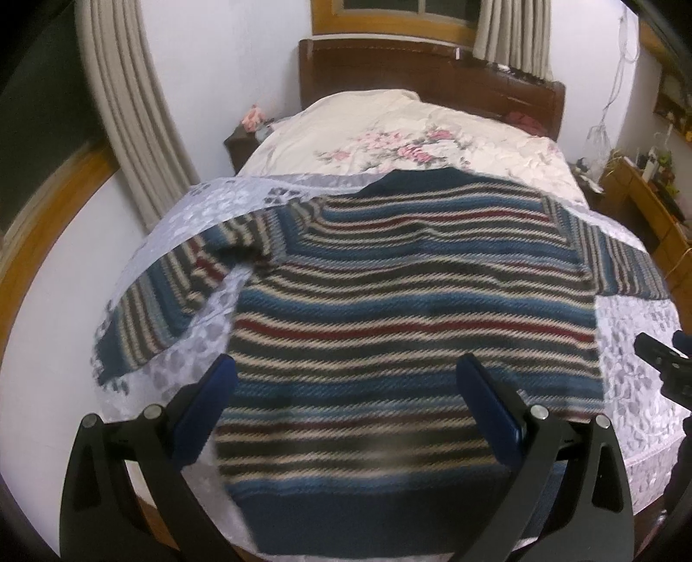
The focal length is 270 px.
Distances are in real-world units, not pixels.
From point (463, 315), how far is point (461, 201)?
203 mm

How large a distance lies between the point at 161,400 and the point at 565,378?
0.495 m

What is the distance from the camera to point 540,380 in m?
0.222

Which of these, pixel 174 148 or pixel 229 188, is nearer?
pixel 229 188

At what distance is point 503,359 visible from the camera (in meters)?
0.242

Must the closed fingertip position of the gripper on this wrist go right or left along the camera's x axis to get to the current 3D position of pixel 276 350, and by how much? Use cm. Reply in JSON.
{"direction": "left", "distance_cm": 8.0}

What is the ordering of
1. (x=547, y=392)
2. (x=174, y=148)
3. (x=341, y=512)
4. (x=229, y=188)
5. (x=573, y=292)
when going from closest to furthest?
(x=341, y=512), (x=547, y=392), (x=573, y=292), (x=229, y=188), (x=174, y=148)

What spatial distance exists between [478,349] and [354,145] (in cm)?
97.7

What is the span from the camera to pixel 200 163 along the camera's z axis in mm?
1341

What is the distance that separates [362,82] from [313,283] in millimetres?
1622

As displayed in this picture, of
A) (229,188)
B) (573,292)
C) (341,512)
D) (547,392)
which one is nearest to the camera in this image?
(341,512)

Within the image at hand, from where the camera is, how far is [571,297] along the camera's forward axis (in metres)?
0.283

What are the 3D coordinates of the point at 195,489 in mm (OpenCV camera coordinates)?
(-172, 230, 194)

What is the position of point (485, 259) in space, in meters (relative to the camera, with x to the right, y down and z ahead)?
(0.181, -0.034, 0.318)

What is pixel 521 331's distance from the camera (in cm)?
25.5

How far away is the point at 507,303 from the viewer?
277 millimetres

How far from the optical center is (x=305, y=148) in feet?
3.205

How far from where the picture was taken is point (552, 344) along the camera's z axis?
9.61 inches

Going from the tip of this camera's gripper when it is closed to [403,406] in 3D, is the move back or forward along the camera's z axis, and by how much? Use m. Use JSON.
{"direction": "forward", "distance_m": 0.101}

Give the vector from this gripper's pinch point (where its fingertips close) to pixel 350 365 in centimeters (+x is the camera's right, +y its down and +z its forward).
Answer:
(0.3, 5.1, 14.3)

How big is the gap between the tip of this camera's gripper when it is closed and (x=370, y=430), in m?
0.138

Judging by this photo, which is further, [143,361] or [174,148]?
[174,148]

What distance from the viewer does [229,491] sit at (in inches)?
7.66

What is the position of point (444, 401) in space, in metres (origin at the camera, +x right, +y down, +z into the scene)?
(0.093, 0.113, 0.228)

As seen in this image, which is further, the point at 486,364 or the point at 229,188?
the point at 229,188

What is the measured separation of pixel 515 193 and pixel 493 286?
21.2 cm

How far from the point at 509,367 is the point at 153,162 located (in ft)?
4.476
